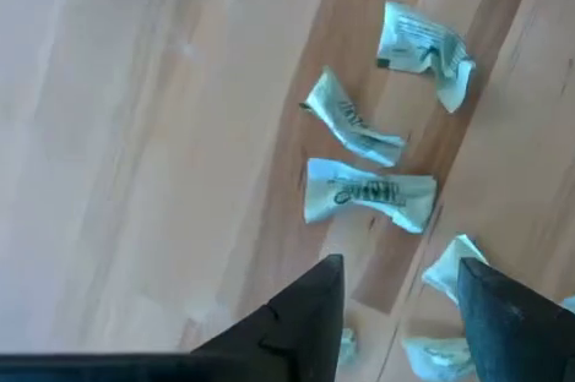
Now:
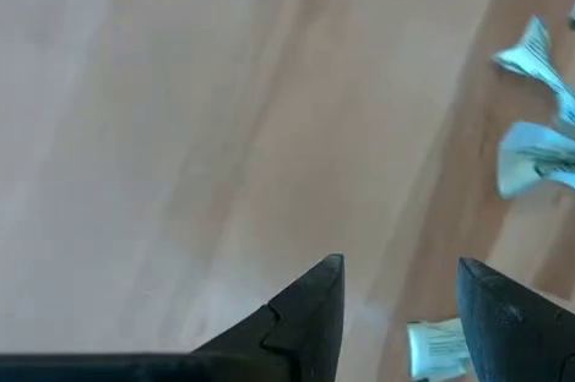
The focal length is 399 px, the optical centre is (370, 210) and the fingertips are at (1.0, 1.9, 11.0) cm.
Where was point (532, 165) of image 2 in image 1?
[335, 194]
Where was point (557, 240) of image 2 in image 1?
[373, 258]
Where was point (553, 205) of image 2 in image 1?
[369, 226]
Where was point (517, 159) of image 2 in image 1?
[328, 187]
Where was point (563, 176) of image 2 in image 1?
[365, 203]
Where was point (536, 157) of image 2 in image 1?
[344, 185]
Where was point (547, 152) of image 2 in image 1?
[348, 181]
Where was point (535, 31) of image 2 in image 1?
[326, 78]
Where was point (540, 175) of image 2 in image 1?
[338, 203]
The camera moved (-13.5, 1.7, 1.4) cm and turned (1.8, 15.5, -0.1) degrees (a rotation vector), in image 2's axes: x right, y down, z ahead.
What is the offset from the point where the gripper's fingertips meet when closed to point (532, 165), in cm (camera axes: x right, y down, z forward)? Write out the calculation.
In image 1: (335, 194)
Lens distortion: small
With the camera's turn undone = (335, 194) rotated by (-1.8, -15.5, 0.1) degrees = (221, 206)
Shift in x = 221 − 532 = -311 px
Pixels from centre = 221 − 370 = -149 px
Depth = (focal length × move right − pixels from centre × move ahead) / shift = (399 × (-13.5) − (-149) × 1.4) / (-311) = (-5386.5 − (-208.6)) / (-311) = -5177.9 / (-311) = 16.6 cm
Right of the camera = (x − centre x) × depth / focal length = (532 − 370) × 16.6 / 399 = 6.7 cm
Down from the camera = (y − centre y) × depth / focal length = (165 − 210) × 16.6 / 399 = -1.9 cm
Offset = (right, down, depth) − fingertips = (6.7, -1.9, 16.6) − (1.0, 1.9, 11.0) = (5.7, -3.8, 5.6) cm
If I closed now, would that point be between the fingertips? no
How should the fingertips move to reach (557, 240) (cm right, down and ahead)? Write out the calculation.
In image 1: (373, 258)
Lens distortion: small
With the camera's turn undone = (373, 258) rotated by (-1.8, -15.5, 0.1) degrees = (262, 273)
Shift in x = 262 − 557 = -295 px
Pixels from centre = 262 − 370 = -108 px
Depth = (focal length × move right − pixels from centre × move ahead) / shift = (399 × (-13.5) − (-108) × 1.4) / (-295) = (-5386.5 − (-151.2)) / (-295) = -5235.3 / (-295) = 17.7 cm
Right of the camera = (x − centre x) × depth / focal length = (557 − 370) × 17.7 / 399 = 8.3 cm
Down from the camera = (y − centre y) × depth / focal length = (240 − 210) × 17.7 / 399 = 1.3 cm
Offset = (right, down, depth) − fingertips = (8.3, 1.3, 17.7) − (1.0, 1.9, 11.0) = (7.3, -0.6, 6.7) cm
If I closed now, would that point be between the fingertips? no
